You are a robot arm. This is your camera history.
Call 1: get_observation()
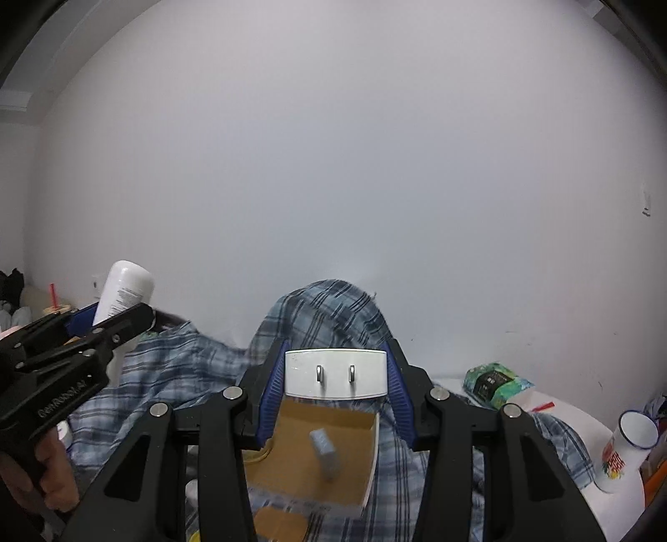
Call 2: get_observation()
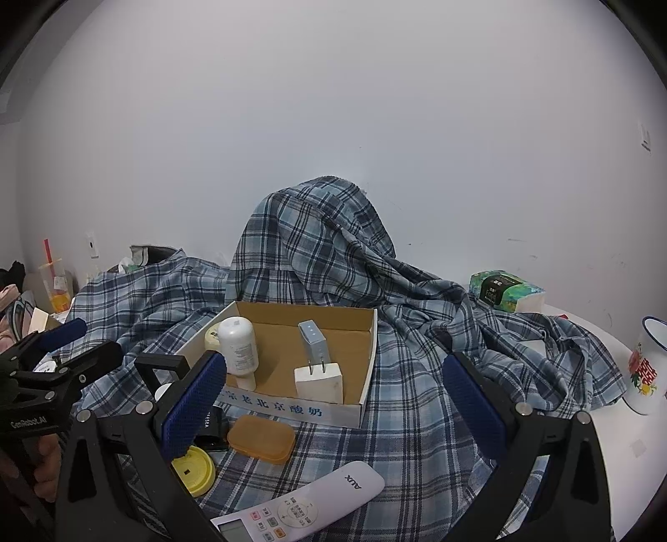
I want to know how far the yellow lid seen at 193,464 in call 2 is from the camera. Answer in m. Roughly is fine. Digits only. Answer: 0.16
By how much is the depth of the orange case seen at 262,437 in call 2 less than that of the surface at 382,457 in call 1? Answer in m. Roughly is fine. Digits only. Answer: 0.11
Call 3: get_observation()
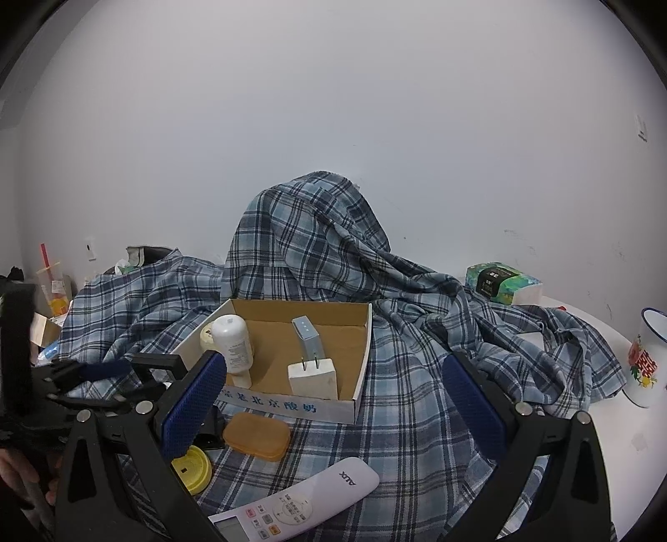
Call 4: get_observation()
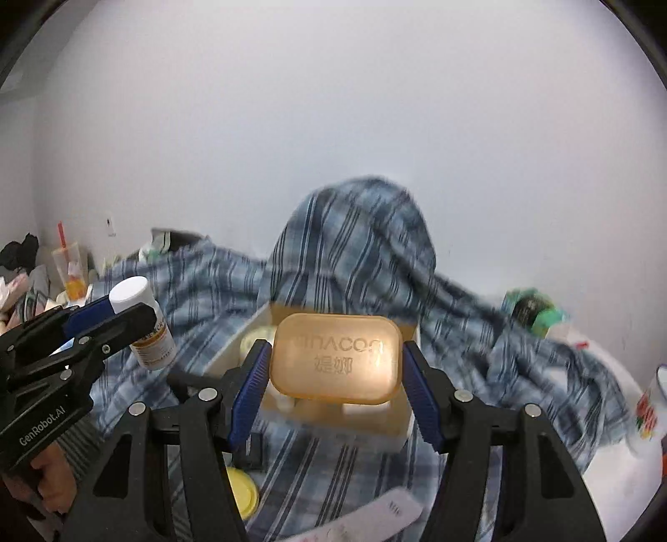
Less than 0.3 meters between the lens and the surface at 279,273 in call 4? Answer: no
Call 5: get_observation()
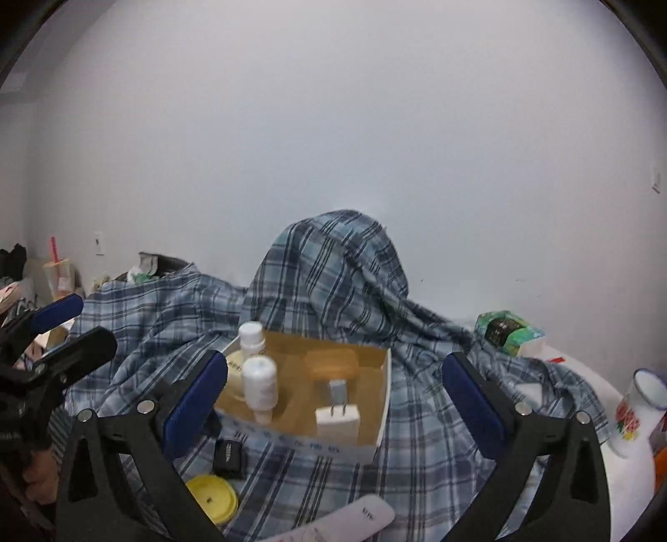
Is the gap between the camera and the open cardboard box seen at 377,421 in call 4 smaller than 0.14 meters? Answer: no
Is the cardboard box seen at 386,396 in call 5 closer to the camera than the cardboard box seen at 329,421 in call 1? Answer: yes
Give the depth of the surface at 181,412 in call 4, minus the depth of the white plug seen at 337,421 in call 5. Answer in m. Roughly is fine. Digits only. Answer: -0.17
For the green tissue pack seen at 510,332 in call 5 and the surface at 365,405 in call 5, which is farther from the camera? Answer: green tissue pack seen at 510,332 in call 5
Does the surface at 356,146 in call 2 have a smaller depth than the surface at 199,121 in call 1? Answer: yes
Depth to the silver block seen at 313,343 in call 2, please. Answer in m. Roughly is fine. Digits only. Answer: 0.26
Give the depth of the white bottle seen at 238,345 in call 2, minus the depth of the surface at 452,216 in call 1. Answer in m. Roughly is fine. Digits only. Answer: -0.26
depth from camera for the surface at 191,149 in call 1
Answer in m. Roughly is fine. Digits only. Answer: 0.56
